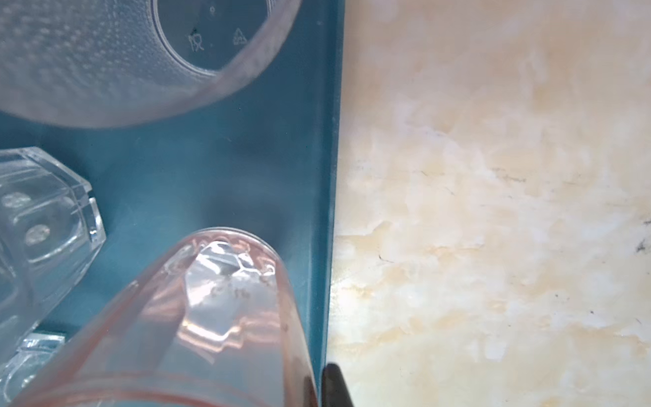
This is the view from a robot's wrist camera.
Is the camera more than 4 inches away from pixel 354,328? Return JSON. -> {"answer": true}
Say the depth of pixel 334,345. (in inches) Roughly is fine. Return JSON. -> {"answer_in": 7}
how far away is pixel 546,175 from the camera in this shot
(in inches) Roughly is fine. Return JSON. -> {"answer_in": 7}
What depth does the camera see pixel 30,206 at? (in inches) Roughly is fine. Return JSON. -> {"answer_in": 5}
